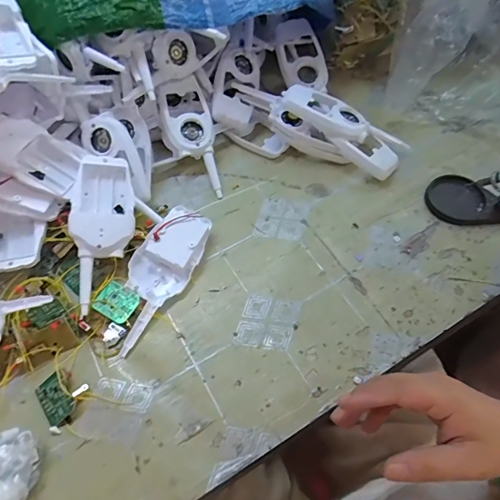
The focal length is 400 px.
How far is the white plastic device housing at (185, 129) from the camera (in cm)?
48.9
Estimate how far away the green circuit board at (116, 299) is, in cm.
40.5
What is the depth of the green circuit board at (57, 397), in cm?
36.7
